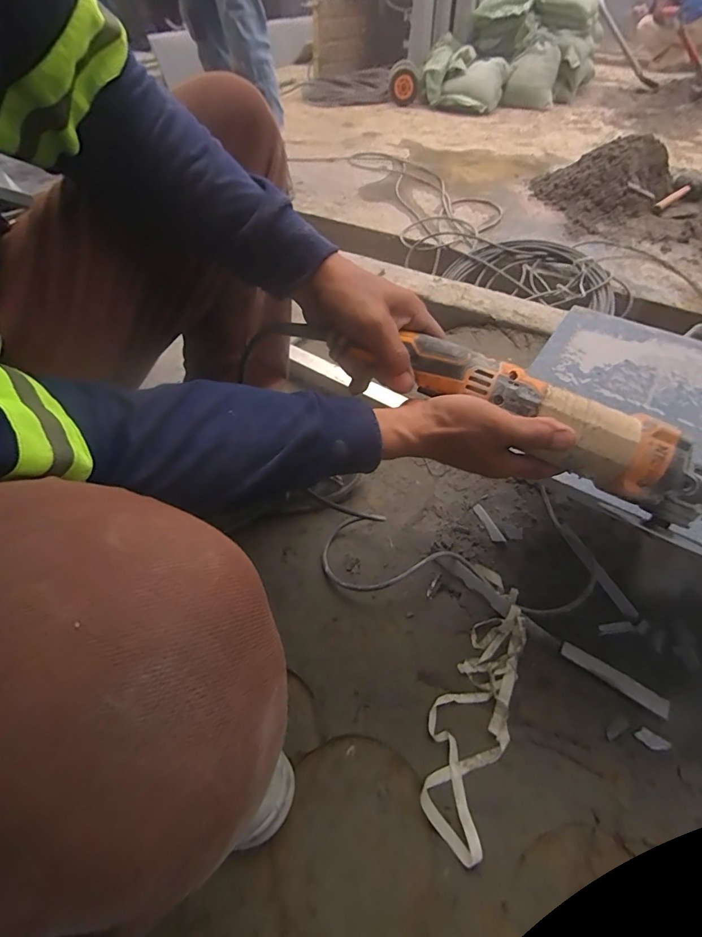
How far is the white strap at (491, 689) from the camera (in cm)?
51.8
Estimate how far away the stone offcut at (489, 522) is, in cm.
67.5
